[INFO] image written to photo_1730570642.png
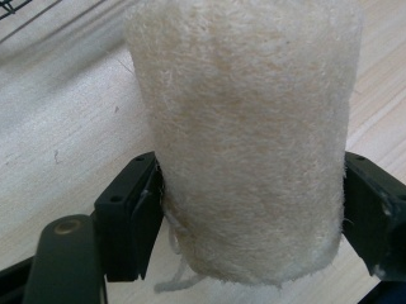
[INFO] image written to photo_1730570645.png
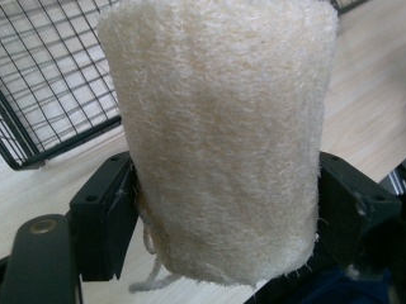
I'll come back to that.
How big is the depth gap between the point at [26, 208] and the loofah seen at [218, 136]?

about 14 cm

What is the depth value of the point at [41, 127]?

about 20 cm

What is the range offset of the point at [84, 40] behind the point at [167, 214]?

about 15 cm

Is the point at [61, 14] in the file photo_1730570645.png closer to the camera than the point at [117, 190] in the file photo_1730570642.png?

no

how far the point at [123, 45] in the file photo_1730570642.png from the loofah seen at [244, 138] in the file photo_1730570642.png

about 8 cm

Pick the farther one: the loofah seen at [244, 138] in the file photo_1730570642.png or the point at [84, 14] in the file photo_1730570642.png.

the point at [84, 14] in the file photo_1730570642.png

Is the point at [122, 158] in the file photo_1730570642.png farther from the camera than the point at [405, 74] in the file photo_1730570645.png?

no

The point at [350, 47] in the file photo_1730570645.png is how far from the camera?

about 34 cm

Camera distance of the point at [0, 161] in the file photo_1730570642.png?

about 11 cm

